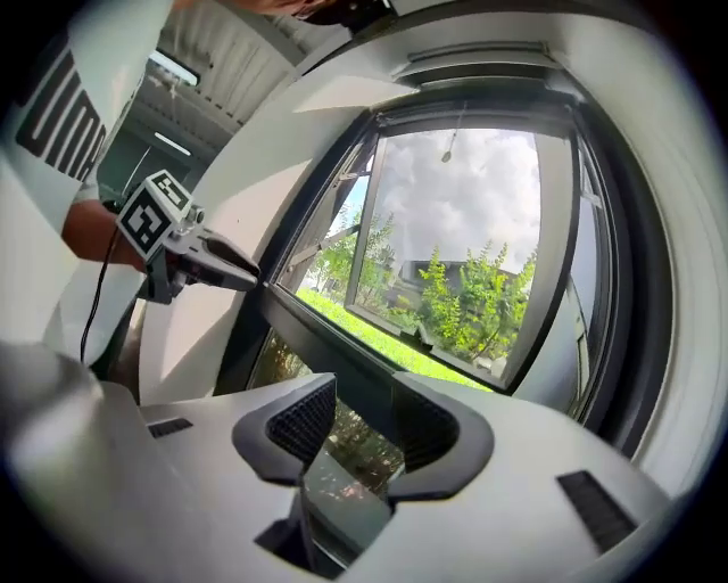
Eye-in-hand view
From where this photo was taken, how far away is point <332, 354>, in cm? 27.9 centimetres
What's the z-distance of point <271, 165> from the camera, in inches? 14.5 inches
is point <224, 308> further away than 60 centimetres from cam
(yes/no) no
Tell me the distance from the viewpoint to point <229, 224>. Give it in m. 0.348 metres
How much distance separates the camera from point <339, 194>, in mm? 550 millimetres
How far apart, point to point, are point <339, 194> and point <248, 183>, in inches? 11.7 inches
